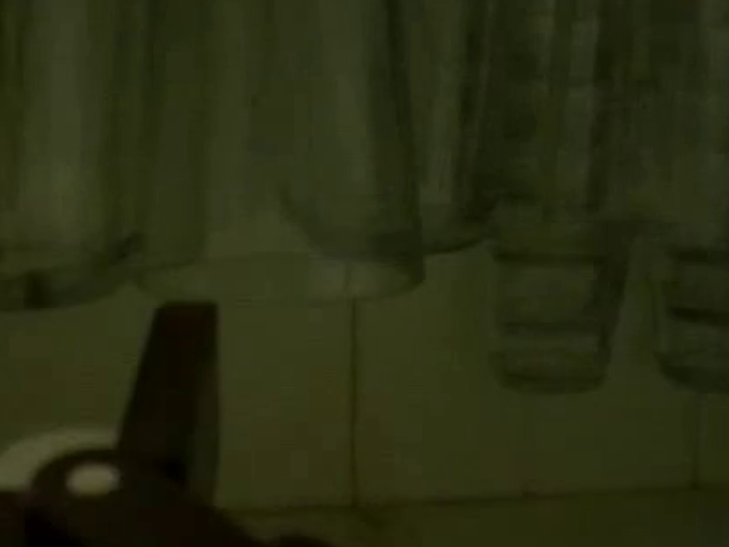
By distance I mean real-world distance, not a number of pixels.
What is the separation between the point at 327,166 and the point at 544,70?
15.0 centimetres

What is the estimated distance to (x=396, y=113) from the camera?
0.40 m

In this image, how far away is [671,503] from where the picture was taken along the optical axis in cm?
62.9

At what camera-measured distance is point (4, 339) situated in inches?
22.64

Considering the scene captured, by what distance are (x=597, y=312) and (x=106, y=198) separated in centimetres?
28.4

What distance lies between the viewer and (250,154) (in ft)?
1.24

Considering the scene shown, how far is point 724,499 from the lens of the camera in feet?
2.09

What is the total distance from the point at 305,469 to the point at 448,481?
0.224 ft

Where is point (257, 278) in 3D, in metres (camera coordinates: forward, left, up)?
(0.401, 0.033, -0.001)

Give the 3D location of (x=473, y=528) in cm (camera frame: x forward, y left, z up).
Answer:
(59.7, -4.9, -11.5)

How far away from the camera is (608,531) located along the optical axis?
0.60 metres

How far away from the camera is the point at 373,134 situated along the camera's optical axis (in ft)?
1.30

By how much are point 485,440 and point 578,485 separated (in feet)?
0.17

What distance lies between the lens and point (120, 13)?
1.146 feet

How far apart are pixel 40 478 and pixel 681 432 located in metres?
0.56

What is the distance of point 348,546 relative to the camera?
570 mm

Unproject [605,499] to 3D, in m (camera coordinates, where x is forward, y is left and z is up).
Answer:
(0.631, -0.114, -0.107)
